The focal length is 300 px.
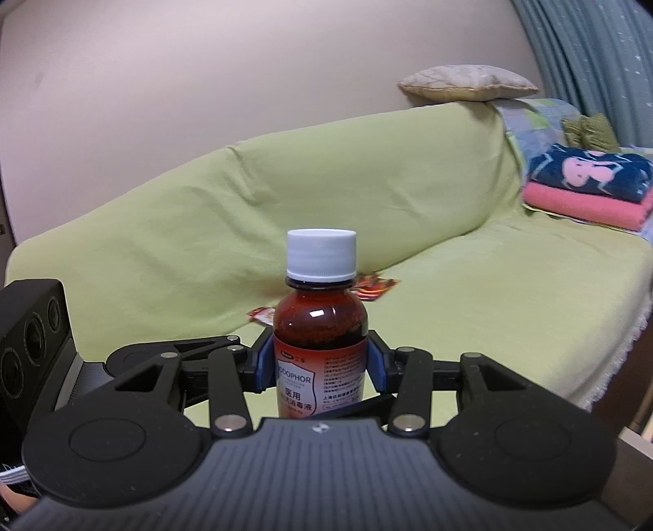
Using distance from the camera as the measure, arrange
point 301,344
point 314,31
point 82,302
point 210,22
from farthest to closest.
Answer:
point 314,31 → point 210,22 → point 82,302 → point 301,344

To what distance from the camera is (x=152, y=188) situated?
2.421 ft

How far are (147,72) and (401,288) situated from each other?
1.128m

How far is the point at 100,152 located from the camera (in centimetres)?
83.6

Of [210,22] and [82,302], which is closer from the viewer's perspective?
[82,302]

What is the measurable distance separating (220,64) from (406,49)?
79.9 cm

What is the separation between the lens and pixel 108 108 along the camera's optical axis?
2.644 ft

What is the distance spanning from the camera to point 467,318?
1.650 feet

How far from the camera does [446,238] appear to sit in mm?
887

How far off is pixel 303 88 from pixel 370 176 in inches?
19.93

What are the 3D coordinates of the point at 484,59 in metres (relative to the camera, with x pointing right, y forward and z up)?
(0.871, 1.163, 1.079)

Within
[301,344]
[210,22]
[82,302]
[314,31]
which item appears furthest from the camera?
[314,31]

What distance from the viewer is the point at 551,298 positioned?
17.67 inches

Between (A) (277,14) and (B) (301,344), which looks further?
(A) (277,14)

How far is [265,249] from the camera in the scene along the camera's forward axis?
789 millimetres

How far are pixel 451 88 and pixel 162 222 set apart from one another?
1018 mm

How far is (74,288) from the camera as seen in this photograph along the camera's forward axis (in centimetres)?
64.9

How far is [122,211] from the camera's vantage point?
711 millimetres

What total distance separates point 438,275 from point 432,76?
795 millimetres

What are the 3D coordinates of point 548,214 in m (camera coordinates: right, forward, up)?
(0.793, 0.829, 0.171)

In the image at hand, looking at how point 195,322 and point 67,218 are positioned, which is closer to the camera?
point 195,322

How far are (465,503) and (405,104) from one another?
4.432 ft

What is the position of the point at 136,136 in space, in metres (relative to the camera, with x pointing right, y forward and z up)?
(-0.648, 0.866, 0.450)
